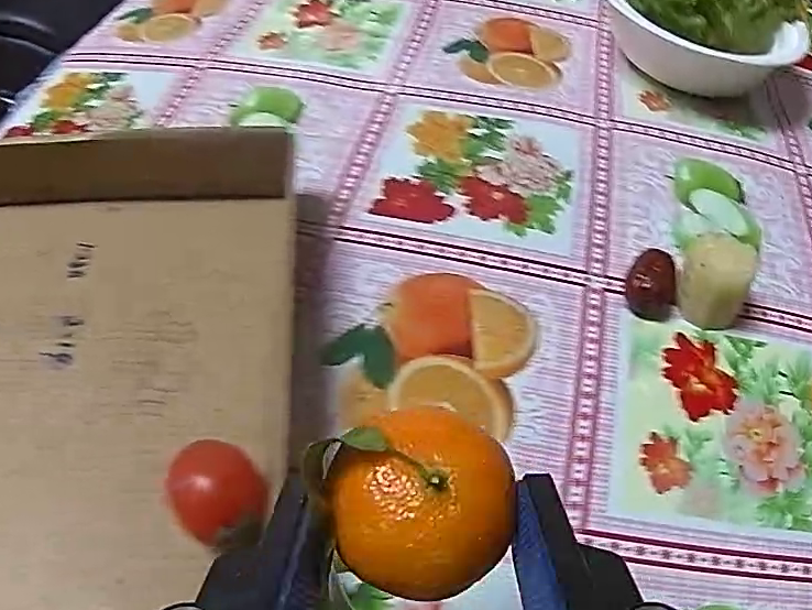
A gripper closing on the tangerine at pixel x=423, y=513 needs an opening of about 0.031 m.
Looking through the camera, the tangerine at pixel x=423, y=513 is about 0.105 m away.
The cardboard box at pixel x=50, y=315 has a depth from the camera of 0.264 m.
